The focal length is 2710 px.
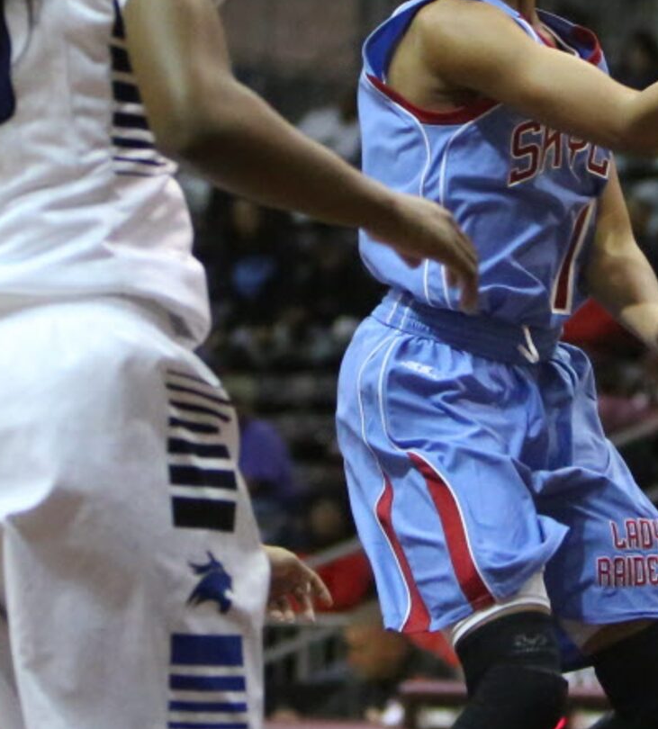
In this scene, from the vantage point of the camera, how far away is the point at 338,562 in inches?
513

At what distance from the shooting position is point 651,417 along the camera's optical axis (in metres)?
13.9

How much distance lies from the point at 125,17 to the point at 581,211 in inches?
63.5

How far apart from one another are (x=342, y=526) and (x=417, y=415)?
31.6ft

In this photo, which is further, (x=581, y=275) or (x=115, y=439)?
(x=581, y=275)

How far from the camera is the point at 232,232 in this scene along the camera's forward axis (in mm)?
17726

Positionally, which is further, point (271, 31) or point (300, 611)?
point (271, 31)

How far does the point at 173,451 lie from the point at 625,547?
1.55 metres

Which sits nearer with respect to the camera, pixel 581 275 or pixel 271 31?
pixel 581 275

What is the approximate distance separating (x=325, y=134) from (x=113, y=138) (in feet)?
52.6

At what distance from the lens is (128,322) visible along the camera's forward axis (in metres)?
2.85

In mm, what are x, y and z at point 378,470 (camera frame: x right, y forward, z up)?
(78, 4242, -166)

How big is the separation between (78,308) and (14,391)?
11 centimetres

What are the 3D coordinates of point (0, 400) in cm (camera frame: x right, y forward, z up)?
(-34, 280, -4)

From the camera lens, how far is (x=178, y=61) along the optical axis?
276cm

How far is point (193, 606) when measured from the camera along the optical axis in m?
2.83

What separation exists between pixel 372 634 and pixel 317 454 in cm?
546

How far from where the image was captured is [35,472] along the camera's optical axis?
2785 mm

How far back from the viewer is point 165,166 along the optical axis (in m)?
2.95

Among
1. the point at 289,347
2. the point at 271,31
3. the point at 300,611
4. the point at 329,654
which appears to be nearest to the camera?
the point at 300,611

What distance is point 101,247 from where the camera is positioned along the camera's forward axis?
286 cm

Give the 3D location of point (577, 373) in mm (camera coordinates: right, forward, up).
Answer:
(401, 4364, -15)

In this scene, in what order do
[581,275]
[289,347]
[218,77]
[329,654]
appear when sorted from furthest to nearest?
[289,347], [329,654], [581,275], [218,77]
